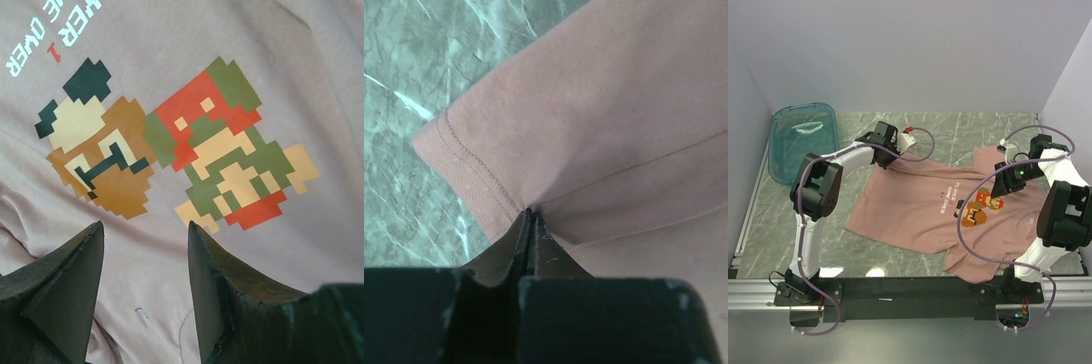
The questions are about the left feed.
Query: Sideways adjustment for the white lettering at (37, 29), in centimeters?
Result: left 8.1cm
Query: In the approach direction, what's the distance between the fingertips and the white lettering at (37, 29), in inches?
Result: 6.1in
